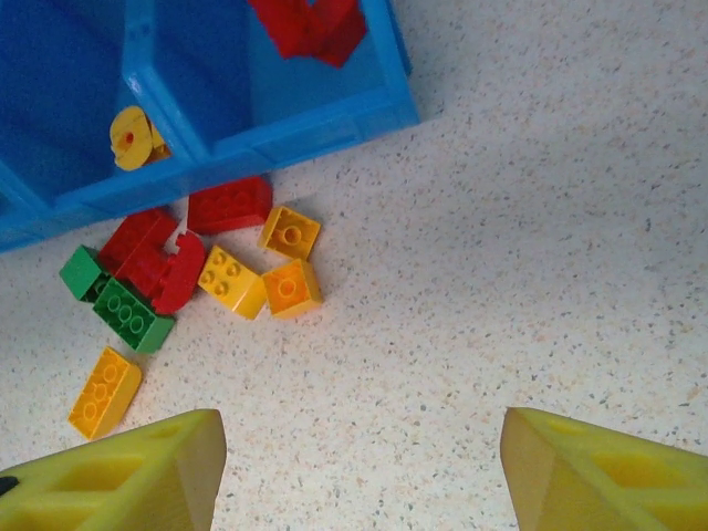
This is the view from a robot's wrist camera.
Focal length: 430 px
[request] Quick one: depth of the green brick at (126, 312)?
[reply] 34.2 cm or so.
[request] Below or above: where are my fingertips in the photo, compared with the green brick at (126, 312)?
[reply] The fingertips appear below the green brick at (126, 312) in the photo.
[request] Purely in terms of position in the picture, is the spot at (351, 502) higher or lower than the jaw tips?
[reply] The spot at (351, 502) is lower in the picture.
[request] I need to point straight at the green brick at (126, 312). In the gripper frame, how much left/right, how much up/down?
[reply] You'd move 18.4 cm to the left and 11.0 cm down.
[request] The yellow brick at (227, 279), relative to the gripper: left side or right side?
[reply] Going by the photo, left.
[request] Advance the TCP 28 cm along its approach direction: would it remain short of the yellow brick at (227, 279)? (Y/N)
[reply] N
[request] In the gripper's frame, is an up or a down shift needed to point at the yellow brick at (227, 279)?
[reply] The gripper should go down.
